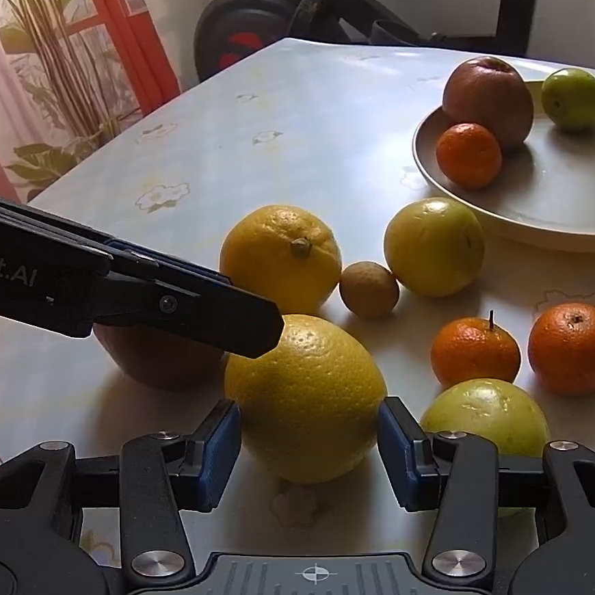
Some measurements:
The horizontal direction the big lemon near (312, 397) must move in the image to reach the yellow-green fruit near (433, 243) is right.
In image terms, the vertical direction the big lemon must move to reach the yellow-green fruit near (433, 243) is up.
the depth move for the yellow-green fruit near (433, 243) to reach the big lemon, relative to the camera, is closer
